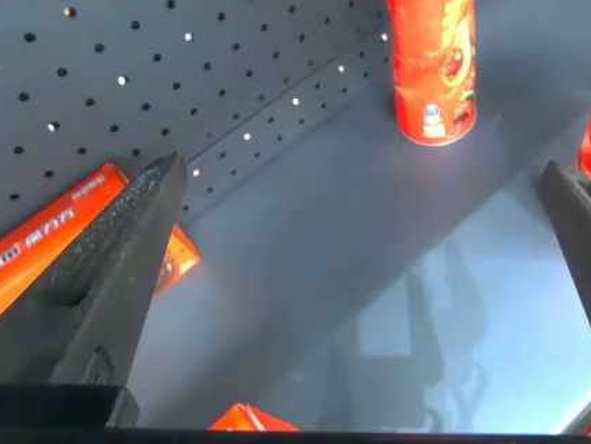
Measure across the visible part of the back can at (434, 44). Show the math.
True size ≈ 5.7 cm
Edges: (392, 44), (476, 44)
Apparent size = 476 - 392 = 84 px
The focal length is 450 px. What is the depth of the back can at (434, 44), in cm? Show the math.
Depth = focal length × true size / apparent size = 450 × 5.7 / 84 = 30.5 cm
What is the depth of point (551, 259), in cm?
30.0
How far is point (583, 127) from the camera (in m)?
0.355
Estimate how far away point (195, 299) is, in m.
0.339
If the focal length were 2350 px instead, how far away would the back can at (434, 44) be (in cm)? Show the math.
Depth = focal length × true size / apparent size = 2350 × 5.7 / 84 = 159.5 cm
